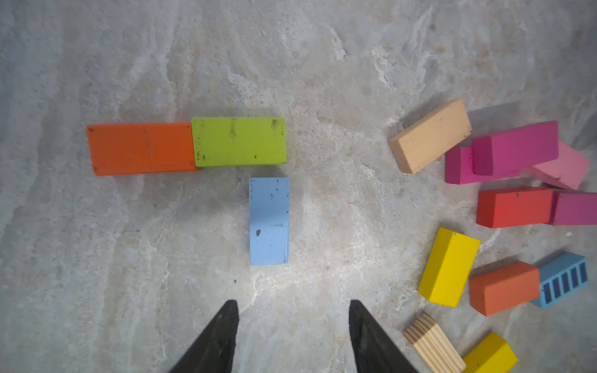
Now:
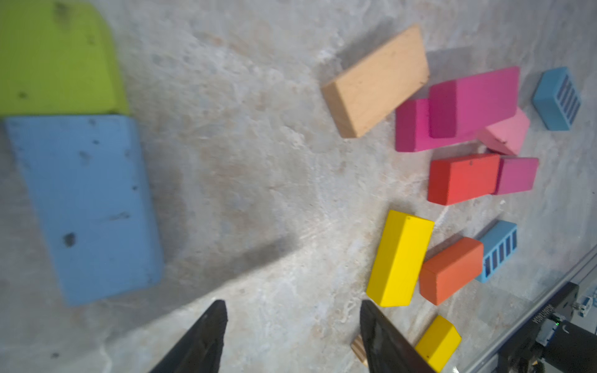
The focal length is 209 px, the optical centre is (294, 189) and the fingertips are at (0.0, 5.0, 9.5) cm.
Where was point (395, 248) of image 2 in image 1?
[442, 257]
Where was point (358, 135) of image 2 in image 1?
[413, 172]
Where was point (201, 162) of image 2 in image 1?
[314, 185]
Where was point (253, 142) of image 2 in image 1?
[343, 174]
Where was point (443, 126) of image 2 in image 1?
[483, 167]
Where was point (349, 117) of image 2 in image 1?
[407, 161]
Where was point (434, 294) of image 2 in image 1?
[483, 306]
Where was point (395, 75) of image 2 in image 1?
[443, 132]
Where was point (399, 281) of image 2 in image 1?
[446, 286]
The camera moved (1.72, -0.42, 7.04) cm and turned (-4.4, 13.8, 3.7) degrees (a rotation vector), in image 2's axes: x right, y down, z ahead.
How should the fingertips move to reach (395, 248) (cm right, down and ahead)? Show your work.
Same point in image 1: (442, 257)
Lens distortion: small, but non-square pixels can throw off triangulation
Depth by eye ≈ 13.7 cm
Right of the camera ≈ 6.6 cm
Down from the camera ≈ 3.6 cm
Offset = (right, down, depth) - fingertips = (6.6, 3.6, 13.7) - (0.0, 5.0, 9.5) = (6.6, -1.4, 4.2) cm
Would the fingertips close on that exact spot? no
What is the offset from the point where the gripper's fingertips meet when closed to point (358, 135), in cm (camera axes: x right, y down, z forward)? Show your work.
Same point in image 1: (413, 172)
Lens distortion: small, but non-square pixels can throw off triangulation
Depth by eye ≈ 10.8 cm
Right of the camera = (x - centre x) · depth / focal length = (358 - 294) · 10.8 / 209 = 3.3 cm
Down from the camera = (y - centre y) · depth / focal length = (135 - 189) · 10.8 / 209 = -2.8 cm
Offset = (right, down, depth) - fingertips = (3.3, -2.8, 10.8) - (0.0, 5.0, 9.5) = (3.3, -7.8, 1.3) cm
Would the fingertips close on that exact spot? no
